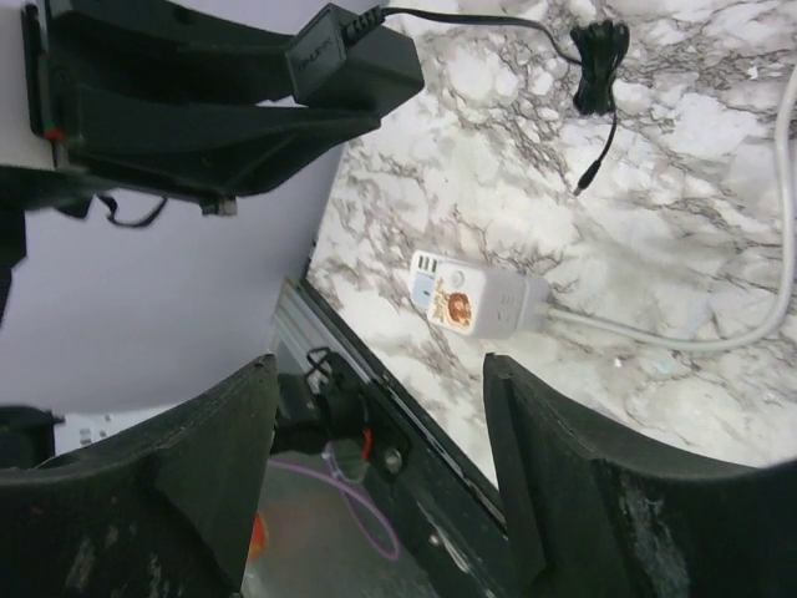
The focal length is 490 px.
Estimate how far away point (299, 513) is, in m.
0.771
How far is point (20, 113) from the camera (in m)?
0.174
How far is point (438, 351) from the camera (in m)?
0.545
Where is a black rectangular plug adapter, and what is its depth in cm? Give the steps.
Position in the image: (371, 75)
Opposite edges: (290, 42), (412, 95)
Span in pixels = √((412 − 290)² + (95 − 42)²) = 133 px
Physical span ≈ 5.6 cm
Depth = focal length × physical span ÷ span in pixels = 490 × 5.6 ÷ 133 = 20.6 cm
